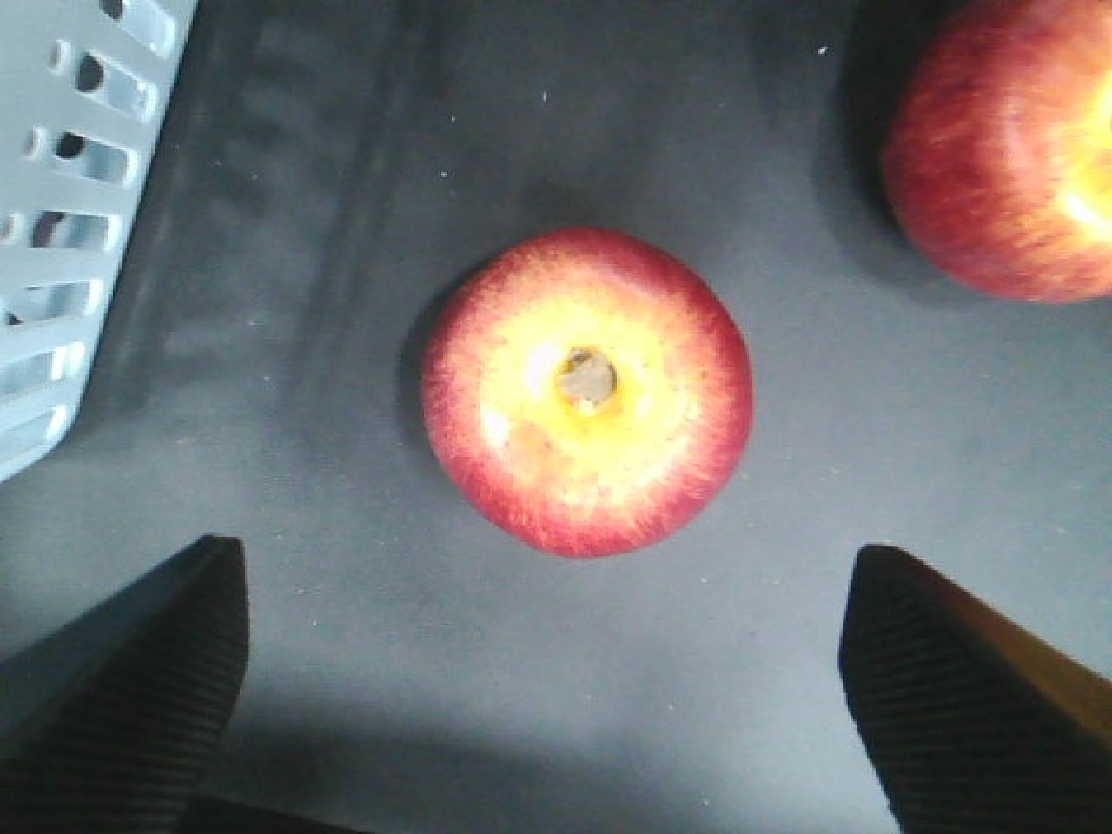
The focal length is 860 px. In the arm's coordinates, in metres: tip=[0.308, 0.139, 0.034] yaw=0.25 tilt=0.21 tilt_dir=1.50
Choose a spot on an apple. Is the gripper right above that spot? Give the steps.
Apple: at (588, 383)
Going straight down, the gripper lands at: (537, 473)
Gap right in the image: about 0.011 m
Gap up in the image: about 0.020 m
Image right, in the arm's axes = (cos(yaw), sin(yaw)) = (cos(0.25), sin(0.25)) = (0.969, 0.247)
Image up, in the arm's axes = (-sin(yaw), cos(yaw)) = (-0.247, 0.969)
Move = gap right * image right + gap up * image up = 0.011 * (0.969, 0.247) + 0.020 * (-0.247, 0.969) = (0.006, 0.022) m
Target = tip + move = (0.308, 0.139) + (0.006, 0.022) = (0.314, 0.161) m
Distance to move = sqrt(0.006^2 + 0.022^2) = 0.023 m
Lined up (within 0.02 m)? 0.023 >= 0.02, so no
